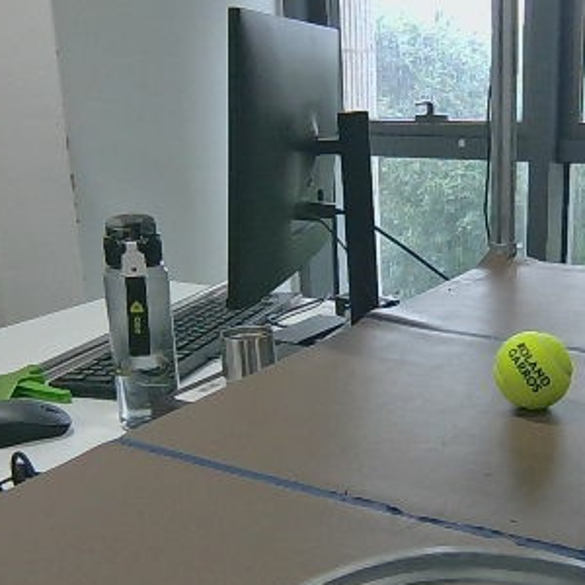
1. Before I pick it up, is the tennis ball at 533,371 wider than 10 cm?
No.
